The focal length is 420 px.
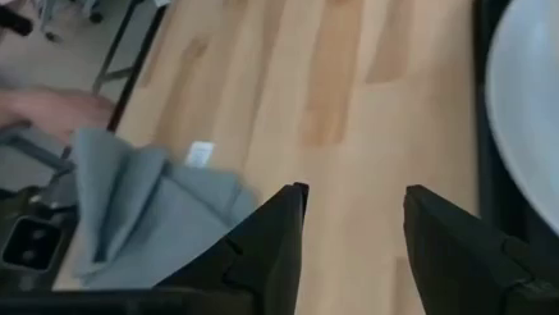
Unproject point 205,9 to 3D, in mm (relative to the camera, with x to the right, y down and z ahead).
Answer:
(-84, -171, 483)

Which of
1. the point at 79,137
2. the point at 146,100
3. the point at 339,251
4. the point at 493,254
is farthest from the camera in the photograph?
the point at 146,100

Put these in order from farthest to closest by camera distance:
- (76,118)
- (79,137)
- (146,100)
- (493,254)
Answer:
(76,118), (146,100), (79,137), (493,254)

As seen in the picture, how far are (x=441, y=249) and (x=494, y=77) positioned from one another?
17.5 cm

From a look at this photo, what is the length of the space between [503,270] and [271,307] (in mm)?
37

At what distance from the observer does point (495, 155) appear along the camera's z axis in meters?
0.21

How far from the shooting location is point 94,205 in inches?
12.99

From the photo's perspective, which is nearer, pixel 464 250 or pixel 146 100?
pixel 464 250

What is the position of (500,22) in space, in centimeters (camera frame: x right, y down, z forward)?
(12.9, -7.9, 22.6)

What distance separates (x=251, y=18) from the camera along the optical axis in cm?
42.6

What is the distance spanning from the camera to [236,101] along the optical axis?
382mm

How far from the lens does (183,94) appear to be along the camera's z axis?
0.43 metres

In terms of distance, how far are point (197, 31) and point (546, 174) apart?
0.38 meters

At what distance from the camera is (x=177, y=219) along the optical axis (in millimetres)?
341

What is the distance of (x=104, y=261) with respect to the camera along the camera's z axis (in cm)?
32.0

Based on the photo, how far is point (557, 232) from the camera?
0.591ft

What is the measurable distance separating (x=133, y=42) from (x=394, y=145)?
2488 mm

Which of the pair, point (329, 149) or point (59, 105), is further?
point (59, 105)

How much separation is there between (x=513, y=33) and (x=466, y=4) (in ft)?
0.26

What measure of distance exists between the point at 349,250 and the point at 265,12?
0.875 feet

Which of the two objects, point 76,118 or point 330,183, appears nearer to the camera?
point 330,183

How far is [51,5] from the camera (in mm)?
3364

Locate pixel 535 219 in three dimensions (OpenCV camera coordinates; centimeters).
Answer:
(13.2, 3.2, 20.2)
